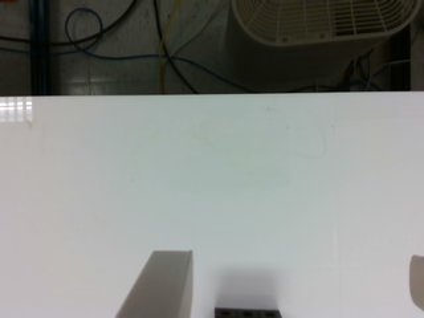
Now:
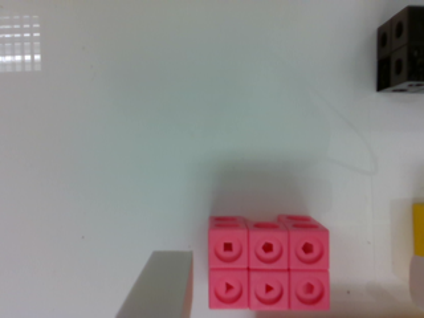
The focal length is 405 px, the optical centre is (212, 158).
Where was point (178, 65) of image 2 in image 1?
out of view
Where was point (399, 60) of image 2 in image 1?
out of view
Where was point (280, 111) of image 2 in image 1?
out of view
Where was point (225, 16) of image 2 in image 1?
[114, 300]
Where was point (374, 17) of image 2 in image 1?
[211, 301]
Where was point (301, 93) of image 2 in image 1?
out of view
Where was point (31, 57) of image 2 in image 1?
out of view
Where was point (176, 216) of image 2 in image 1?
out of view
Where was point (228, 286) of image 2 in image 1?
out of view
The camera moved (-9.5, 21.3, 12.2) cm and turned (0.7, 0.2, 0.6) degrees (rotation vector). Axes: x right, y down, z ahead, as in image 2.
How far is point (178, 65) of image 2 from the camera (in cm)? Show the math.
Match in image 1: out of view, so can't triangulate
Depth ≈ 23.7 cm
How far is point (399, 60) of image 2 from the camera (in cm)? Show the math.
Match in image 1: out of view, so can't triangulate
Depth ≈ 21.2 cm
